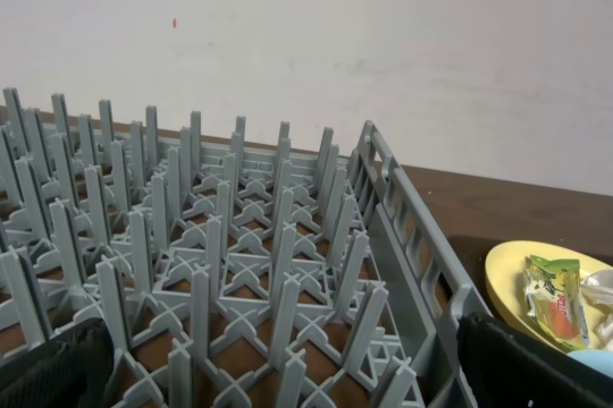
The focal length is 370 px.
Is the yellow plate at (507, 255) sitting left or right of the fingertips? Tell me briefly. The yellow plate? right.
Given the gripper's current pointing direction, how far ahead of the fingertips is the yellow plate (cm)? Tell me briefly. About 26.4 cm.
